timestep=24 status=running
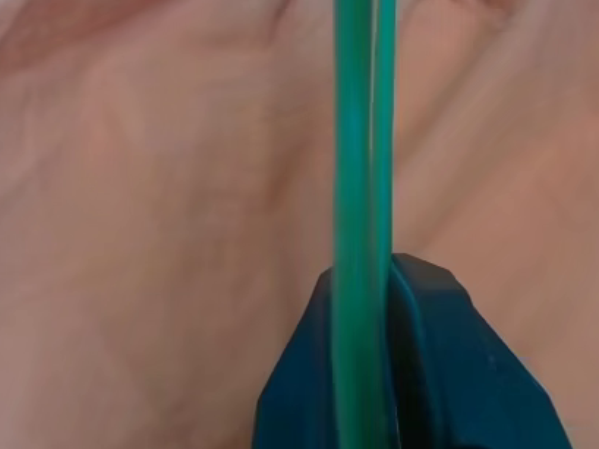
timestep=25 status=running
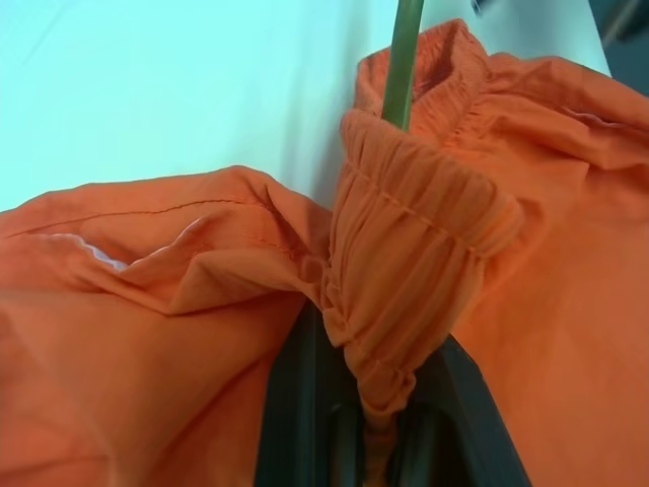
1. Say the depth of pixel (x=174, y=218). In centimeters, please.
About 9.6 centimetres from the camera.
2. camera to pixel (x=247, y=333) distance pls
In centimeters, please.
8.2 centimetres or so.
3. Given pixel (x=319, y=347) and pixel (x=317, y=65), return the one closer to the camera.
Pixel (x=319, y=347), it seems.
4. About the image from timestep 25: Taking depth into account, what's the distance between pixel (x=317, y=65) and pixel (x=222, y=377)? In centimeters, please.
approx 18.7 centimetres
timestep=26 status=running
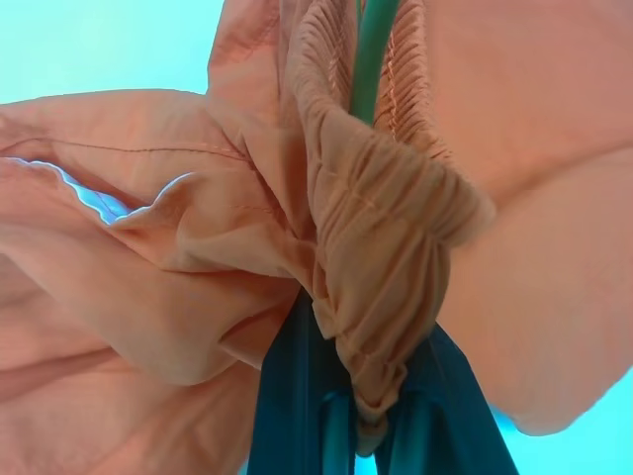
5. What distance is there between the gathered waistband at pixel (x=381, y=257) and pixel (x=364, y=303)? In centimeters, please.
The distance is about 0.8 centimetres.
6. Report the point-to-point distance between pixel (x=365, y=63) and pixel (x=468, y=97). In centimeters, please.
Around 9.7 centimetres, point to point.
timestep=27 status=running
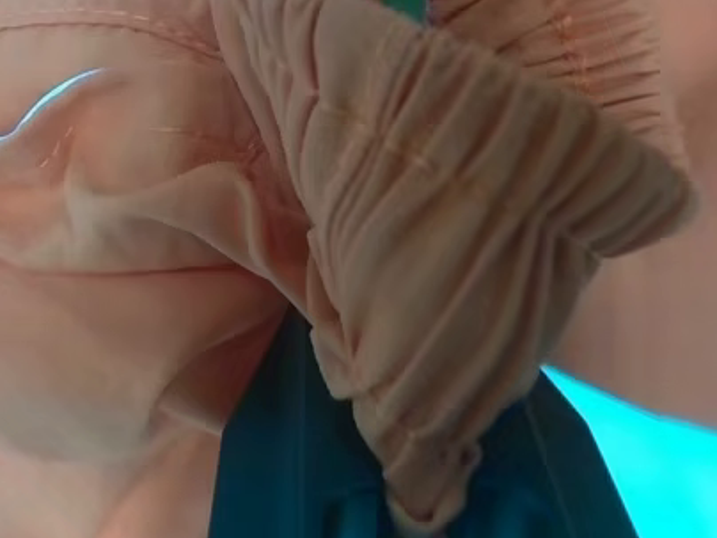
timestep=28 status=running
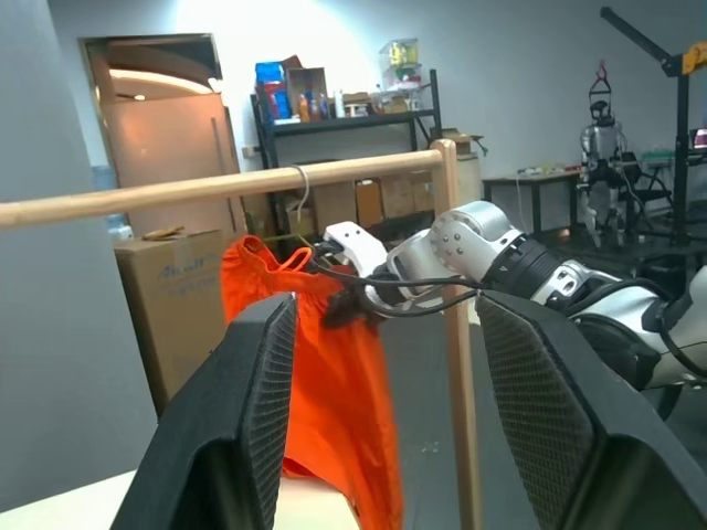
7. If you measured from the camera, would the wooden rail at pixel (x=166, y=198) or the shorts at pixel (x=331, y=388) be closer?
the shorts
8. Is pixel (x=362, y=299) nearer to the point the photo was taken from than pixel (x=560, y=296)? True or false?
false
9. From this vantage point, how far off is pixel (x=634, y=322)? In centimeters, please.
It's 30.9 centimetres away.
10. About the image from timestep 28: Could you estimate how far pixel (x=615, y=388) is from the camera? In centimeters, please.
The depth is 6.6 centimetres.
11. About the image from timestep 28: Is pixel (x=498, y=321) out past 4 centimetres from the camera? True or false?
true
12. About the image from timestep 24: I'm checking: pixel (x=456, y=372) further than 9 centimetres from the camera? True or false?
false
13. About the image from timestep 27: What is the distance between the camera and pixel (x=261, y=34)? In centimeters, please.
Pixel (x=261, y=34) sits about 6.2 centimetres away.
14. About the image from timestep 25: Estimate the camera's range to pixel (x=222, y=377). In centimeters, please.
7.9 centimetres.
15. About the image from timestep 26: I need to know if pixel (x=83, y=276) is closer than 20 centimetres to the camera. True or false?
true
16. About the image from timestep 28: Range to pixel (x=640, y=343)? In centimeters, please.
I'd say 30.1 centimetres.
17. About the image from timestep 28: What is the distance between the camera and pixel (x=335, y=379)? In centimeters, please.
Around 45.6 centimetres.
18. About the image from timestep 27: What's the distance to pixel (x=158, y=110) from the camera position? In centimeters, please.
8.1 centimetres from the camera.
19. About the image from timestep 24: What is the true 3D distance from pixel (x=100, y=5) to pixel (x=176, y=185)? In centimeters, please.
Roughly 5.8 centimetres in a straight line.
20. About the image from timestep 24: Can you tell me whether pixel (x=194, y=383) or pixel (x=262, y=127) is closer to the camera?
Pixel (x=194, y=383) is closest.
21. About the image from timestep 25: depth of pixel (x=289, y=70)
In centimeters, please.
Looks like 21.4 centimetres.
